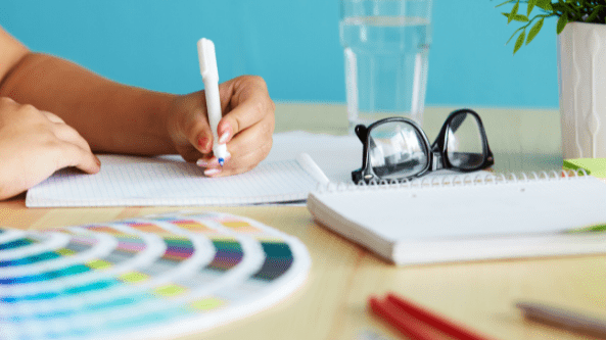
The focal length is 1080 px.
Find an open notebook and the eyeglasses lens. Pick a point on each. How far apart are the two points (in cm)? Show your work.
Open notebook: pixel (203, 190), depth ≈ 94.4 cm
Eyeglasses lens: pixel (397, 150), depth ≈ 98.3 cm
Gap in the image plane ≈ 17.9 cm
Depth gap = 98.3 - 94.4 = 3.9 cm
Straight-line distance = sqrt(gap in the image plane^2 + depth gap^2) = sqrt(17.9^2 + 3.9^2) = 18.3 cm
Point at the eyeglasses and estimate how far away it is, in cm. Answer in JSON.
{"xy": [416, 150], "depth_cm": 99.2}
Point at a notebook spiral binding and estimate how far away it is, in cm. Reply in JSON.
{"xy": [456, 181], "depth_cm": 88.9}
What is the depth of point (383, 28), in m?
1.261
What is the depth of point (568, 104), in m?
1.031
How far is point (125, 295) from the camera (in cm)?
67.6
